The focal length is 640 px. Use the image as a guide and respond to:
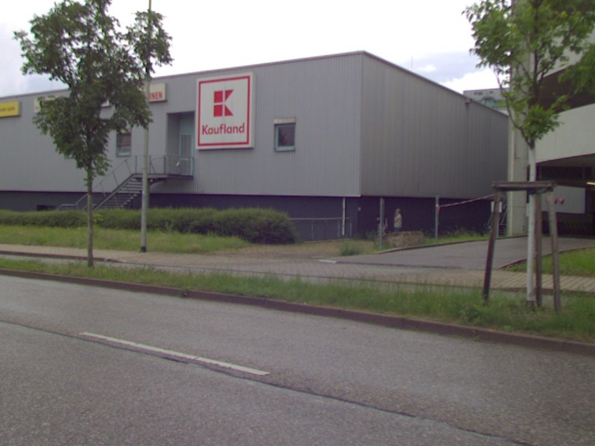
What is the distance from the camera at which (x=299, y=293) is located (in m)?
10.3

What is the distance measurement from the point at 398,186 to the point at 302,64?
8262mm

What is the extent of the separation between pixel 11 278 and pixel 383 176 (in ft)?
74.4

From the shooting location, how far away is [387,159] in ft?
112

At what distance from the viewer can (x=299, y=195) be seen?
1313 inches

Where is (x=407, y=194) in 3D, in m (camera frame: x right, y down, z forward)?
(6.11, -1.59, 36.55)

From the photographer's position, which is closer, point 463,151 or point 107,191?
point 107,191

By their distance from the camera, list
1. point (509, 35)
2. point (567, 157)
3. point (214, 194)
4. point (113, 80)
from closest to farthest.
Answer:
1. point (509, 35)
2. point (113, 80)
3. point (567, 157)
4. point (214, 194)

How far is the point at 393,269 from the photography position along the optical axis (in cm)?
1686

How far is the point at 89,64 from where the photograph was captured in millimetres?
13081

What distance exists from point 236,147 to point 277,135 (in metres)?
2.55

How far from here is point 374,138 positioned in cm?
3280

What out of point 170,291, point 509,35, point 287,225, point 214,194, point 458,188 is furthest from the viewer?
point 458,188

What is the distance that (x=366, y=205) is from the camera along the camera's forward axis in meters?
32.6

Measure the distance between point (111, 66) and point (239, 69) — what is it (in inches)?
859

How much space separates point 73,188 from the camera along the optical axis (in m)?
43.0

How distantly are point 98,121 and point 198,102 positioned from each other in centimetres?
2367

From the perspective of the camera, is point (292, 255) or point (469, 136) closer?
point (292, 255)

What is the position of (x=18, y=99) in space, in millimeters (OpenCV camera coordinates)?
(-20754, -8943, 46158)

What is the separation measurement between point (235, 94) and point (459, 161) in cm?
1710

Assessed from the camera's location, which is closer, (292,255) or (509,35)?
(509,35)

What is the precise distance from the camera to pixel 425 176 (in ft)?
128

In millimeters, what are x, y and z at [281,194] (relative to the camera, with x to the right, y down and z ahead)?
(-881, -1498, 33897)
